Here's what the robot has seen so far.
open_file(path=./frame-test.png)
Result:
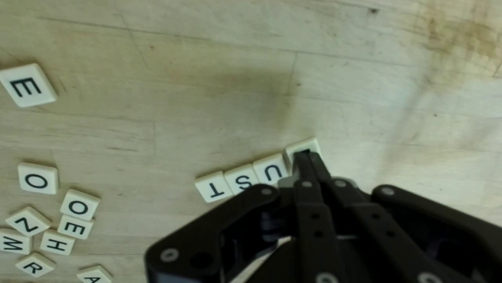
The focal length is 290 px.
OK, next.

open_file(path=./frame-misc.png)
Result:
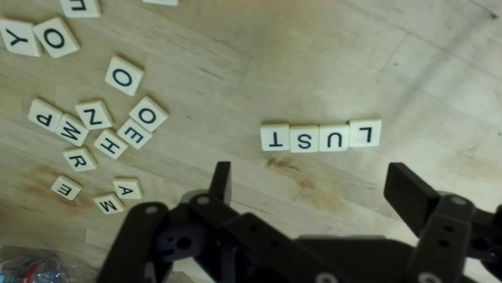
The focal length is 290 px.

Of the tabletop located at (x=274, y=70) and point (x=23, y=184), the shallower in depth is the tabletop located at (x=274, y=70).
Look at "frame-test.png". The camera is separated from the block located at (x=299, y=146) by 17.0 centimeters.
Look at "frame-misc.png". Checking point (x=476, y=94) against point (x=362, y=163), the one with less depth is point (x=476, y=94).
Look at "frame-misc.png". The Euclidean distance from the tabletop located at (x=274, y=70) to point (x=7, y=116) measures 18.9 centimeters.
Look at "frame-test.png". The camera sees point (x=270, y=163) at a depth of 17.1 centimeters.
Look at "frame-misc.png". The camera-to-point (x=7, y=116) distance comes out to 20.2 centimeters.
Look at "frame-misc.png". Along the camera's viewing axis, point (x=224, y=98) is 18.0 centimeters out.
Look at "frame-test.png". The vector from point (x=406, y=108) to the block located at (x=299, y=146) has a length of 6.3 centimeters.
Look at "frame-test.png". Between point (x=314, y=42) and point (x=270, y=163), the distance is 7.1 centimeters.
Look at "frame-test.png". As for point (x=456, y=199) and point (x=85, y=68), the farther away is point (x=456, y=199).
